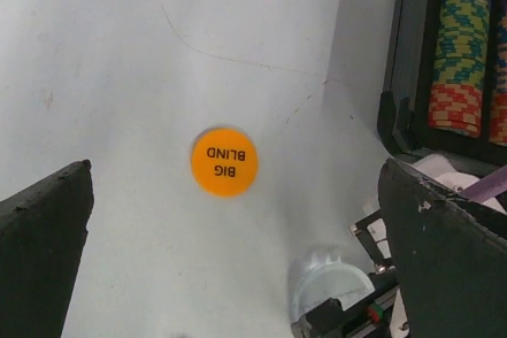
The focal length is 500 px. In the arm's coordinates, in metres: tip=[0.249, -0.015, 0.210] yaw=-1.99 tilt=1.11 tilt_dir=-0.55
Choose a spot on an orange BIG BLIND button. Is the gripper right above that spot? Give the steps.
Orange BIG BLIND button: at (223, 152)
Where the gripper would land: (163, 202)
Error right in the image ≈ 0.042 m
Error up in the image ≈ 0.036 m
Image right, in the arm's axes = (cos(yaw), sin(yaw)) = (cos(-1.99), sin(-1.99)) = (-0.407, -0.913)
Image up, in the arm's axes = (-sin(yaw), cos(yaw)) = (0.913, -0.407)
Move = error right × image right + error up × image up = 0.042 × (-0.407, -0.913) + 0.036 × (0.913, -0.407) = (0.016, -0.053) m
Goal = tip + move = (0.249, -0.015) + (0.016, -0.053) = (0.265, -0.068) m
Length of the move = √(0.016² + (-0.053)²) = 0.055 m
Lined up (within 0.02 m)? 0.055 ≥ 0.02, so no
